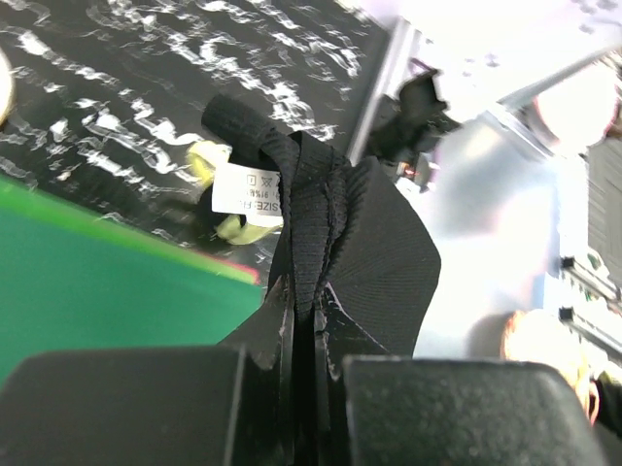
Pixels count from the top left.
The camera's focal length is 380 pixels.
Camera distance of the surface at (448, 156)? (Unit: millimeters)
approximately 689 mm
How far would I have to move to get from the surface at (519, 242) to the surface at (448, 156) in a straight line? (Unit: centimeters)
approximately 21.6 cm
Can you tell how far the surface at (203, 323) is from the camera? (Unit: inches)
approximately 15.5 in
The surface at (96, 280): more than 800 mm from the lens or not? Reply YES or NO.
NO
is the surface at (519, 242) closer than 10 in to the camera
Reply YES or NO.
NO
